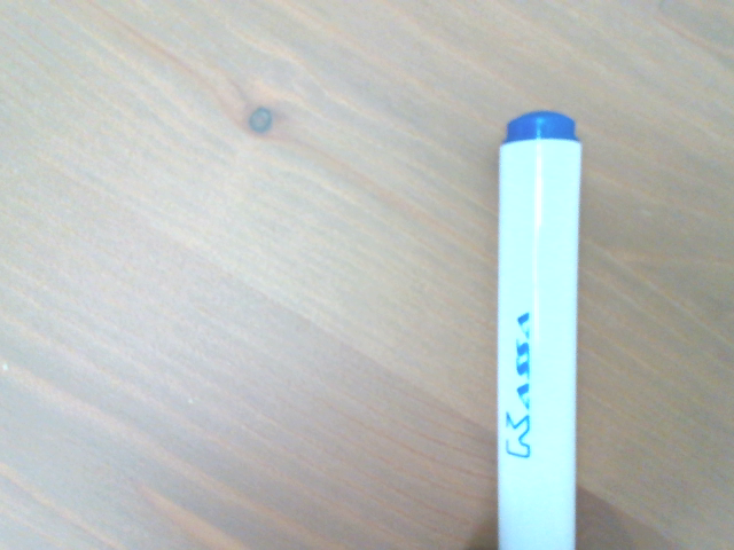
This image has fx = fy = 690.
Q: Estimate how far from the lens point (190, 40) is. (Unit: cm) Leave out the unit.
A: 14.7
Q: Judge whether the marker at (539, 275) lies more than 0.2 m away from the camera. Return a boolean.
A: False
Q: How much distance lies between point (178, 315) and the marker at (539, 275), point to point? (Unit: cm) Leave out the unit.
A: 7.5
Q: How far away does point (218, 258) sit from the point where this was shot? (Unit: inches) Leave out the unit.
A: 5.9
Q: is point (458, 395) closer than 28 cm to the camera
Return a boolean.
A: True
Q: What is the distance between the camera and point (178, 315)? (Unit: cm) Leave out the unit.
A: 14.9
